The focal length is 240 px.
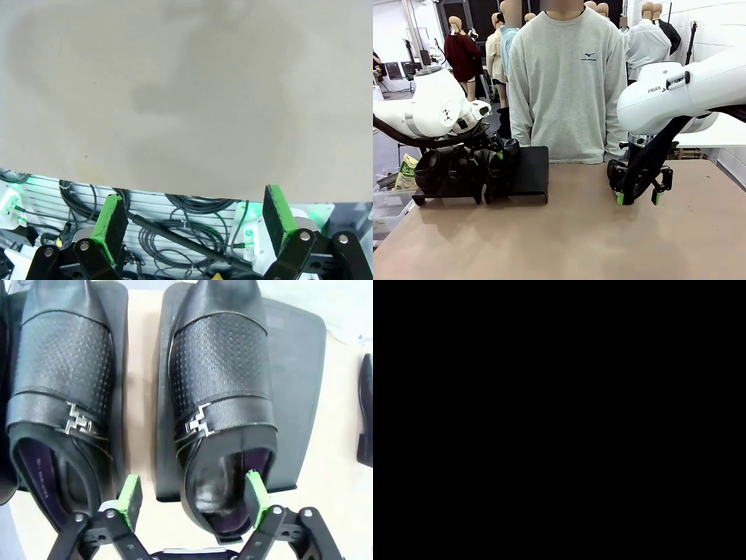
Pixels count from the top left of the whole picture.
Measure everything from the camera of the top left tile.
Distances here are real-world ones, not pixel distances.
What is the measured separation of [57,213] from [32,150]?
1.301 feet

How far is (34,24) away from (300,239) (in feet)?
1.032

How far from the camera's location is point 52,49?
0.240 m

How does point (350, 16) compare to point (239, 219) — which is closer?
point (350, 16)

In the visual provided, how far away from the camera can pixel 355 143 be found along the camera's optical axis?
0.852 ft

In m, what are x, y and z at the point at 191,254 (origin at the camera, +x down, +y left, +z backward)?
(0.327, -0.014, -0.651)

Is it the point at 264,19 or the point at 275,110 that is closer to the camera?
the point at 264,19

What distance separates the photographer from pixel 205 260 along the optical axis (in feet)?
2.166

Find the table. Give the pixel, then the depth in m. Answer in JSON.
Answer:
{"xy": [190, 73], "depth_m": 0.242}

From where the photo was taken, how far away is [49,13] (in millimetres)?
217

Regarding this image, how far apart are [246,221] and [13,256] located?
3.076 ft

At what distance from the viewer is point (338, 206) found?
1522 mm

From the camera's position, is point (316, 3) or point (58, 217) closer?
point (316, 3)

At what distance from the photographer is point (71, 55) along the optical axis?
24.3cm

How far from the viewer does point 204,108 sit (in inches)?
10.29

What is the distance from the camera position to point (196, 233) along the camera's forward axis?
23.35 inches

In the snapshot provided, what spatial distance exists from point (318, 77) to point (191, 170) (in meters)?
0.186

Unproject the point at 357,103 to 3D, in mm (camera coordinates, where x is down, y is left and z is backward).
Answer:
(-43, -197, -233)
